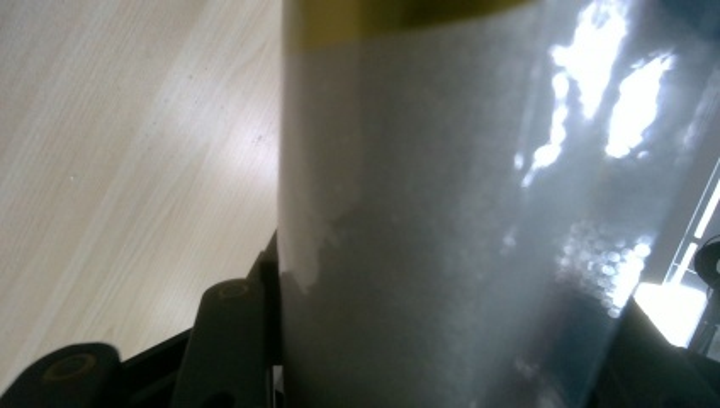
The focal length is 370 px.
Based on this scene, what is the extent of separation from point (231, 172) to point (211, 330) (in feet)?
0.948

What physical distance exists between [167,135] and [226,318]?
0.664 feet

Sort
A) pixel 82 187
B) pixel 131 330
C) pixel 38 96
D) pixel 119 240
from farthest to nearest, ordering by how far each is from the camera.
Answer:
pixel 131 330 → pixel 119 240 → pixel 82 187 → pixel 38 96

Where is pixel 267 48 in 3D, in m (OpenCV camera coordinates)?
(-0.075, -0.126, 0.299)

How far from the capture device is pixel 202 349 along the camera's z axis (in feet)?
0.200

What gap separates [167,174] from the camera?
0.823 feet

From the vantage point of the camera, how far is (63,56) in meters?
0.155

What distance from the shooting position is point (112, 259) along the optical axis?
23.5 centimetres

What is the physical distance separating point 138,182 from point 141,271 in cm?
7.9

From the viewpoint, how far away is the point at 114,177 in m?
0.208

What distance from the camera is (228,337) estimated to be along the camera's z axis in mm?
64

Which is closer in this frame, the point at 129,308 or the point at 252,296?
the point at 252,296

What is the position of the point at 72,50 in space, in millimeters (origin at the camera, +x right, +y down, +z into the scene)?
(-123, -66, 157)

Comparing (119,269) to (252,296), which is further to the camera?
(119,269)

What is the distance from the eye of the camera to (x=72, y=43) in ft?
0.510

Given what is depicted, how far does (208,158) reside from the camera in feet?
0.951

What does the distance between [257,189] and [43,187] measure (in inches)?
9.25
